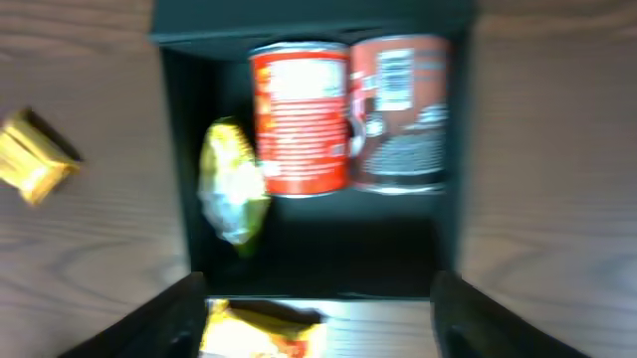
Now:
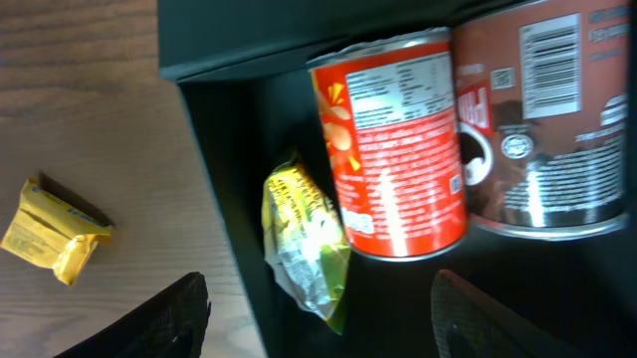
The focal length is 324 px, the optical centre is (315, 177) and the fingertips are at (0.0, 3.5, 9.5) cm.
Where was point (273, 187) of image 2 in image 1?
[214, 137]
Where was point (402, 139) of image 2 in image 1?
[302, 110]
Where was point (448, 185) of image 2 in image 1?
[332, 148]
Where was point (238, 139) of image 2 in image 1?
[196, 100]
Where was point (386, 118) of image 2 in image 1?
[293, 94]
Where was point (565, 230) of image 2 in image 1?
[400, 188]
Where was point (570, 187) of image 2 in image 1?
[402, 159]
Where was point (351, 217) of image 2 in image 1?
[266, 164]
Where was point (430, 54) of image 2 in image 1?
[328, 57]
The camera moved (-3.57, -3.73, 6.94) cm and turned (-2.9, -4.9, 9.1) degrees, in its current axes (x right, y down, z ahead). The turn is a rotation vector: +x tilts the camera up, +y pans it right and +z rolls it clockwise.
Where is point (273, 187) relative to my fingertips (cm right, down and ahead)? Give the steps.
Same point in image 1: (214, 137)
Lens distortion: small
Without the rotation = (214, 137) rotated by (2.9, 4.9, -9.1) degrees = (237, 136)
Parallax in y = 136 - 187 = -51 px
Pixels from centre = 136 - 177 = -41 px
Depth = (focal length * move down - pixels from centre * move ahead) / parallax = (324 * (-3.73) - (-41) * 6.94) / (-51) = (-1208.52 - (-284.54)) / (-51) = -923.98 / (-51) = 18.1 cm
Right of the camera = (x - centre x) * depth / focal length = (273 - 315) * 18.1 / 324 = -2.3 cm
Down from the camera = (y - centre y) * depth / focal length = (187 - 177) * 18.1 / 324 = 0.6 cm
Offset = (right, down, depth) - fingertips = (-2.3, 0.6, 18.1) - (0.0, 3.5, 9.5) = (-2.3, -2.9, 8.6) cm
Between the fingers? no
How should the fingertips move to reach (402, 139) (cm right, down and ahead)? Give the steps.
Same point in image 1: (302, 110)
Lens distortion: small
Without the rotation = (302, 110) rotated by (2.9, 4.9, -9.1) degrees = (318, 94)
Parallax in x = 318 - 402 = -84 px
Pixels from centre = 318 - 315 = 3 px
Depth = (focal length * move right - pixels from centre * move ahead) / parallax = (324 * (-3.57) - 3 * 6.94) / (-84) = (-1156.68 - 20.82) / (-84) = -1177.5 / (-84) = 14.0 cm
Right of the camera = (x - centre x) * depth / focal length = (402 - 315) * 14.0 / 324 = 3.8 cm
Down from the camera = (y - centre y) * depth / focal length = (139 - 177) * 14.0 / 324 = -1.6 cm
Offset = (right, down, depth) - fingertips = (3.8, -1.6, 14.0) - (0.0, 3.5, 9.5) = (3.8, -5.1, 4.5) cm
Between the fingers? no
